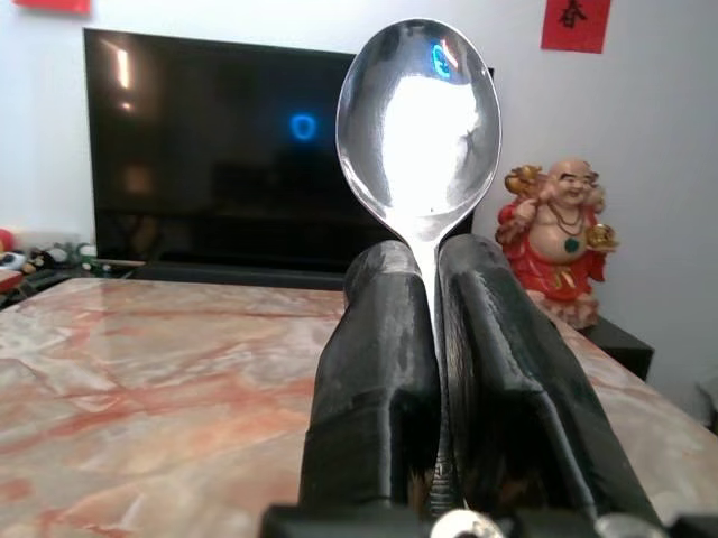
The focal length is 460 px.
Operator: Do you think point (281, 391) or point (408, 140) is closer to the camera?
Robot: point (408, 140)
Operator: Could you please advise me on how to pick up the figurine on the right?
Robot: Gently, supporting its base.
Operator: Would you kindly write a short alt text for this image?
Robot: A spoon held upright in a black gripper in front of a large dark screen.
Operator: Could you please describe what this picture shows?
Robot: A black gripper holds a shiny metal spoon upright above a marbled surface, with a large dark screen and a laughing, red-robed figurine in the background.
